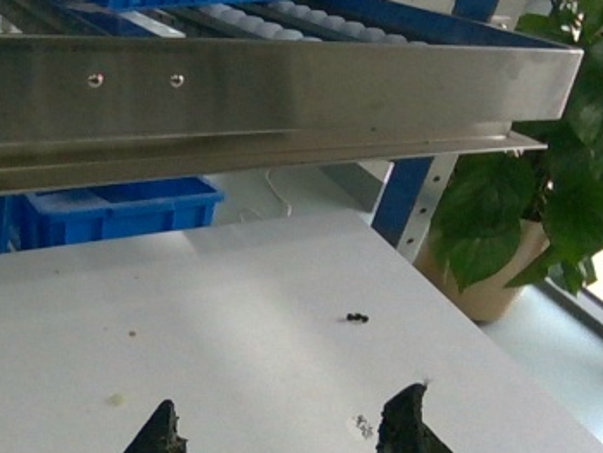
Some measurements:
### From where this photo was taken, how far away is the surface at [419, 291], in inches? Reply in plain English.
I'd say 23.2 in.

### the depth at the surface at [405, 200], in inches? Reply in plain English.
34.7 in, roughly.

### distance the surface at [419, 291] and the surface at [460, 347]
(in inches) Reply in plain English.
My estimate is 2.5 in.

### I wonder if the surface at [288, 23] is further away from the camera than the surface at [314, 310]. Return a boolean.
true

### Estimate depth: the surface at [524, 235]. (in inches) Reply in plain English.
The depth is 58.3 in.

### I need to know which is nearer the camera, the surface at [460, 347] or the surface at [90, 374]. Reply in plain English.
That would be the surface at [90, 374].

### Estimate how far the surface at [288, 23] lies from the surface at [524, 235] in the physical scene. (in inches) Reply in plain English.
I get 33.5 in.

